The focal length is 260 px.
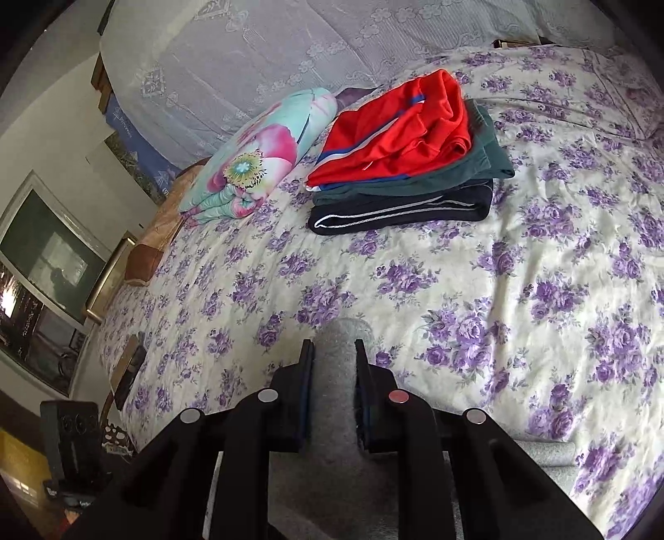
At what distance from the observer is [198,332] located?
1.219 ft

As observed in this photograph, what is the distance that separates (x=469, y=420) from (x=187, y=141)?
1.245 meters

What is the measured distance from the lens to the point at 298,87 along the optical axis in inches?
23.76

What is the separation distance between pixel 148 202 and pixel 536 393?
206.7cm

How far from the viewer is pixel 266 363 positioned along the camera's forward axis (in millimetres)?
284

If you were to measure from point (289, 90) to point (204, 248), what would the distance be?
1.786 ft

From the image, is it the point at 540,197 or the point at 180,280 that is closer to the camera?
the point at 540,197

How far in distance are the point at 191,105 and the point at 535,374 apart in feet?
3.826

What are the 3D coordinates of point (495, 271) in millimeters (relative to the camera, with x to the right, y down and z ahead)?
(153, -10, 207)

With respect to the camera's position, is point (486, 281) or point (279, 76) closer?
point (486, 281)

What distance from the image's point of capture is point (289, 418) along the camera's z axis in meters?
0.076

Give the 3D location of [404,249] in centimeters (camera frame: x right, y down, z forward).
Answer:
(7.8, -3.6, 27.4)

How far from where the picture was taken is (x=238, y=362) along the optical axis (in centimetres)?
30.7

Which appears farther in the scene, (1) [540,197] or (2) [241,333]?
(2) [241,333]

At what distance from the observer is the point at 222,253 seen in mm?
475

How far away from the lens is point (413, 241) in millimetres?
273

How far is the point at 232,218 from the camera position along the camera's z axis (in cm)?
57.0

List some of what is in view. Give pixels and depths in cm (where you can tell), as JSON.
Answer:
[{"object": "white bedspread", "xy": [415, 266], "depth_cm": 25.2}, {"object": "lace-covered pillow", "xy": [249, 54]}, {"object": "rolled floral quilt", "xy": [257, 158], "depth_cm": 47.0}]
